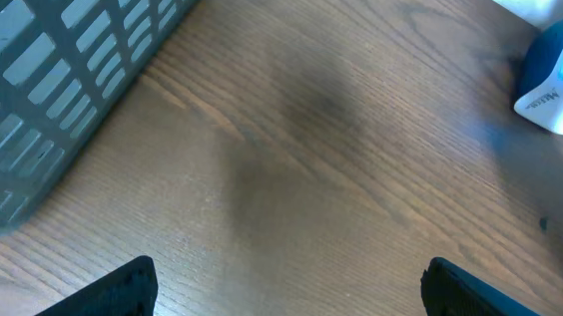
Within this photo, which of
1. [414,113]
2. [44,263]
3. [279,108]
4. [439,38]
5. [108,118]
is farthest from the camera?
[439,38]

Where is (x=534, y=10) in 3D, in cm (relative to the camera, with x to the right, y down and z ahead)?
(34.1, -19.9, 42.8)

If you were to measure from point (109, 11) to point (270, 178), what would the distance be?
18.0 centimetres

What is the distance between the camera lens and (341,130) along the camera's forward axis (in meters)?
0.33

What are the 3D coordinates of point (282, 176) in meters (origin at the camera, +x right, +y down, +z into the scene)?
(0.002, 0.018, 0.307)

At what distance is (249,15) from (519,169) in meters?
0.36

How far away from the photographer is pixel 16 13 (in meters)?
0.13

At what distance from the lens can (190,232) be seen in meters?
0.28

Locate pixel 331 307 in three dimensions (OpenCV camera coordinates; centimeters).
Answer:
(4.5, 13.3, 28.4)

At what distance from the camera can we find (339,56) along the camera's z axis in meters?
0.36

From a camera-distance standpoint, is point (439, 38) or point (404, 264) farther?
point (439, 38)

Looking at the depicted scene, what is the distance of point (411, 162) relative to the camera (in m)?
0.34

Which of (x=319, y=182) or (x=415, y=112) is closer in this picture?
(x=319, y=182)

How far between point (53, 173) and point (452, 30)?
1.497ft

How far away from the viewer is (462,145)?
0.36 m

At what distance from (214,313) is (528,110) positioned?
413mm

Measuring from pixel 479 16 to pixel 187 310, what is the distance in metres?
0.49

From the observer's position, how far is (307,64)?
348 millimetres

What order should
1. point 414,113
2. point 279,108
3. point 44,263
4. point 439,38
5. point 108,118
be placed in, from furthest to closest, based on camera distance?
point 439,38, point 414,113, point 279,108, point 108,118, point 44,263

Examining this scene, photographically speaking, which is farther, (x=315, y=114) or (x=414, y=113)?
(x=414, y=113)

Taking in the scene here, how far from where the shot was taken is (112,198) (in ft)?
0.89

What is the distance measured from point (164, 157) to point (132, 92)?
2.70 inches

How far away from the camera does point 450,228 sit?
33.0cm
